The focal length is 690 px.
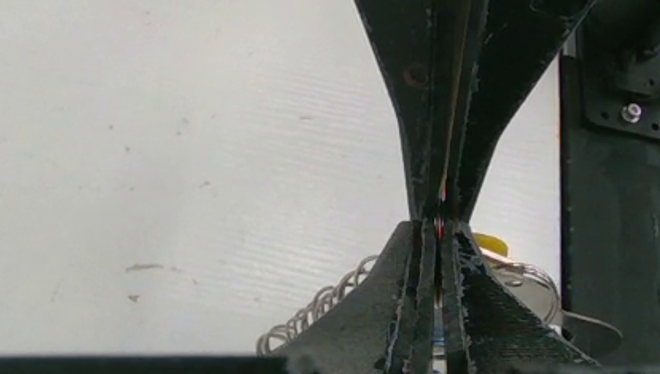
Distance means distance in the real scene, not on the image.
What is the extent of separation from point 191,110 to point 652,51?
12.94 inches

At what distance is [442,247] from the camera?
0.407ft

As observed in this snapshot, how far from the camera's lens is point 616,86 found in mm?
465

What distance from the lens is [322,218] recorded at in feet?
1.32

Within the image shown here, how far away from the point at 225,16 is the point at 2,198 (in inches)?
6.61

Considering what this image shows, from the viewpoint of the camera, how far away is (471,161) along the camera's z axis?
0.445 ft

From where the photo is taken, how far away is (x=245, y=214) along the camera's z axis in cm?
39.9

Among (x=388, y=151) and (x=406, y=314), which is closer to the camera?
(x=406, y=314)

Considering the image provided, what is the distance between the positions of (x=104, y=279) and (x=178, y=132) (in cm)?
9.2

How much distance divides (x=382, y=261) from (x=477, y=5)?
45 mm

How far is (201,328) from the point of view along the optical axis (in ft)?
1.21

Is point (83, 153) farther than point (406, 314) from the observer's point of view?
Yes

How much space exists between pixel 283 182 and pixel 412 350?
0.33m

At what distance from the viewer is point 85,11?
0.44 metres

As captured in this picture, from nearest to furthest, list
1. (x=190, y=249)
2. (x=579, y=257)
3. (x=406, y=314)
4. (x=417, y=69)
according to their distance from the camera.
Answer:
(x=406, y=314) → (x=417, y=69) → (x=190, y=249) → (x=579, y=257)

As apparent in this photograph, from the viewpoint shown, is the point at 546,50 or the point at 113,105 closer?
the point at 546,50

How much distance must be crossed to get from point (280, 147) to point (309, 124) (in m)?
0.02

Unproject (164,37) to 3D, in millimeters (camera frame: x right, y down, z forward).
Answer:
(-100, -92, 443)

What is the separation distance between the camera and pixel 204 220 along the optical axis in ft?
1.29

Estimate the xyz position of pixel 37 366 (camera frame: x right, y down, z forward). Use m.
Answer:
(-0.014, 0.009, 0.037)

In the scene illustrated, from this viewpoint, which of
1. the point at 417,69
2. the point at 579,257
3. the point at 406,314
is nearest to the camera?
the point at 406,314

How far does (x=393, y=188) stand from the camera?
41.7cm

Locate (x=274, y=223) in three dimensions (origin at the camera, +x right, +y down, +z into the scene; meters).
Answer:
(-0.029, 0.020, 0.398)
